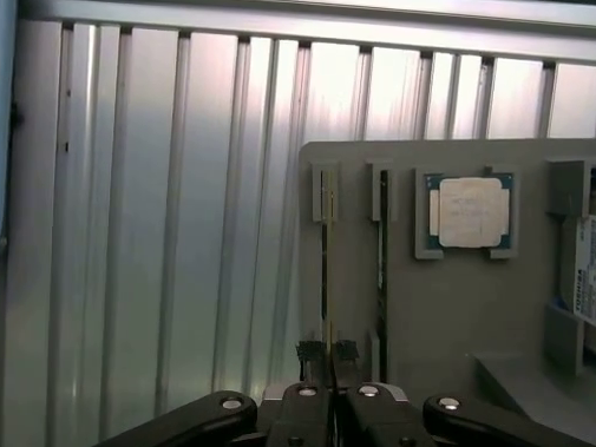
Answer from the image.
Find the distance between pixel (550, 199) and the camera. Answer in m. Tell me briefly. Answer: Estimated at 0.296 m.
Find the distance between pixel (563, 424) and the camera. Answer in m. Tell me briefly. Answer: Estimated at 0.226 m.
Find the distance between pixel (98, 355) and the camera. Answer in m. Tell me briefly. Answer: Estimated at 0.328 m.
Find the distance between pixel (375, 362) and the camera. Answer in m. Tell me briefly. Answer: Estimated at 0.296 m.
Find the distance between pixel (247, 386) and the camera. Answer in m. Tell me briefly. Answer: Estimated at 0.326 m.
